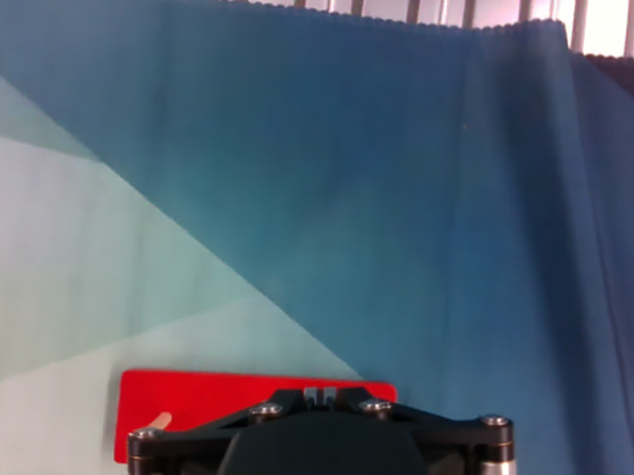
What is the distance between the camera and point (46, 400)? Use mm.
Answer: 396 millimeters
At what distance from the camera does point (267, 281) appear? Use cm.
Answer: 40.7 centimeters
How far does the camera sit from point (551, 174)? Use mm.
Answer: 417 millimeters
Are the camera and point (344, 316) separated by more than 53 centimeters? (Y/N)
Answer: N
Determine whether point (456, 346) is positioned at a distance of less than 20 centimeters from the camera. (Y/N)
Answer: N
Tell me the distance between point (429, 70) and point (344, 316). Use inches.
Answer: 7.2 inches
